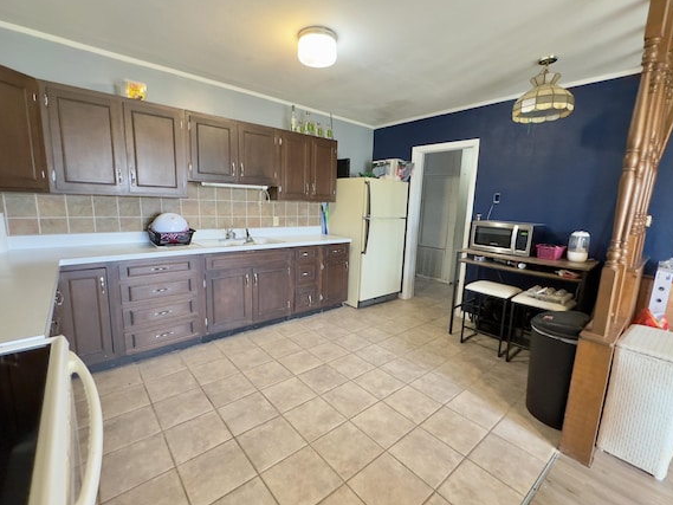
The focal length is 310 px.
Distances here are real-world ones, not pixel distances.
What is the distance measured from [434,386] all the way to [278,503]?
138 cm

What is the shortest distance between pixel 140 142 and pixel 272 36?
137 centimetres

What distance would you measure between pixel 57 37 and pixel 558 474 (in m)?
4.35

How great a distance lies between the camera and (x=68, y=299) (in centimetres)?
216

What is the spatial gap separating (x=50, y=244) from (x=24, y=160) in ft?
2.29

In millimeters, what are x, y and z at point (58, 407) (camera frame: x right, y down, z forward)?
(-547, 305, 606)

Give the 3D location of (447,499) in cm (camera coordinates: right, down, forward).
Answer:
(54, 119, 147)

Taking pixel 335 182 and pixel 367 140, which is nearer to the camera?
pixel 335 182

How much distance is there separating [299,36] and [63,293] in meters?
2.42

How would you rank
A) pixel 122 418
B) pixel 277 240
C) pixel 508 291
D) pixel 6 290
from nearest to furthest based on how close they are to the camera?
1. pixel 6 290
2. pixel 122 418
3. pixel 508 291
4. pixel 277 240

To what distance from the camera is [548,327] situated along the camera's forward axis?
1950 mm

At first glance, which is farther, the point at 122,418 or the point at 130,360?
the point at 130,360

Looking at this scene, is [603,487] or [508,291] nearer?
[603,487]

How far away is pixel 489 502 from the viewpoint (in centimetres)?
146

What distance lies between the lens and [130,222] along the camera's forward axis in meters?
2.75

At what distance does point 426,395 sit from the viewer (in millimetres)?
2230

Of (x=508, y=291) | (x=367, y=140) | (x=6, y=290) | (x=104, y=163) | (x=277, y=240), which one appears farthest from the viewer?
(x=367, y=140)

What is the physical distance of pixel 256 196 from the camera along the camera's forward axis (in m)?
3.48

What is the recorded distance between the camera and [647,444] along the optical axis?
1598 millimetres

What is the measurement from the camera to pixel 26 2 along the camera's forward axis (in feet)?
6.15

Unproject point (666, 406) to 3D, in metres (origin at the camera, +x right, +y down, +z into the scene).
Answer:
(1.65, 0.77, 1.52)

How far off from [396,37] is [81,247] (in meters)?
2.91

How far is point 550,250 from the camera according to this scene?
2.66 metres
